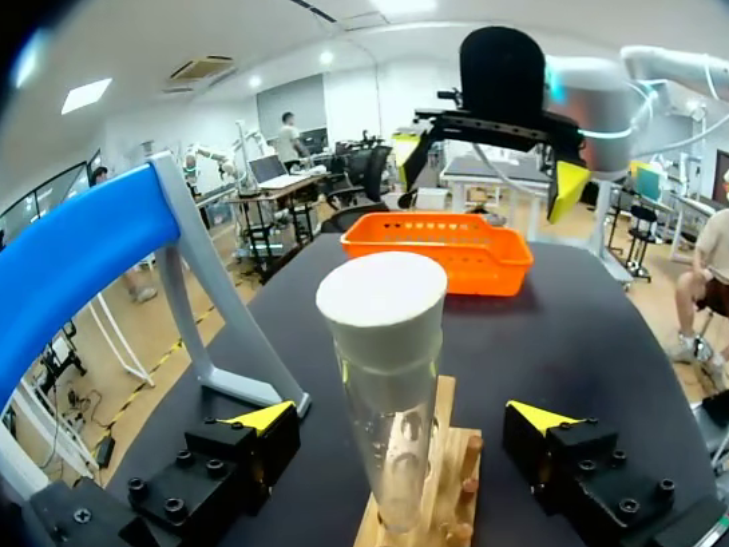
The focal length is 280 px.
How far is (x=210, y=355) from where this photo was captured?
36.7 cm

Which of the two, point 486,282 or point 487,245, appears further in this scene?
point 487,245

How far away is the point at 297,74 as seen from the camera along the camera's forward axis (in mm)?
4324

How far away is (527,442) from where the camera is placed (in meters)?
0.08

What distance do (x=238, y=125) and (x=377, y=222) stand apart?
2770 mm

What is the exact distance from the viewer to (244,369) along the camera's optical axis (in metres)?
0.34

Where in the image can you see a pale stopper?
[383, 310]

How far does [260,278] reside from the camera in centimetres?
237.6

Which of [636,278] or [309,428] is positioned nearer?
[309,428]

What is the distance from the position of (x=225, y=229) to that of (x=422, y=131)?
179.37 inches

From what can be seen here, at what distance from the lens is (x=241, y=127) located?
97.63 inches

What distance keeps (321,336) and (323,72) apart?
19.346ft

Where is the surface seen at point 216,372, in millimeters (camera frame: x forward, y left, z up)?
(314, 195, -120)

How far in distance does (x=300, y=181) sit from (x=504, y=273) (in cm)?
191.3

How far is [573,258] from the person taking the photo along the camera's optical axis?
491 mm

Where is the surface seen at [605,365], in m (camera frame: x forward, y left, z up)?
(0.244, -0.296, -0.108)

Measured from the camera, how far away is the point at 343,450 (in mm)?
225

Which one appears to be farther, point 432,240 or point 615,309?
point 432,240
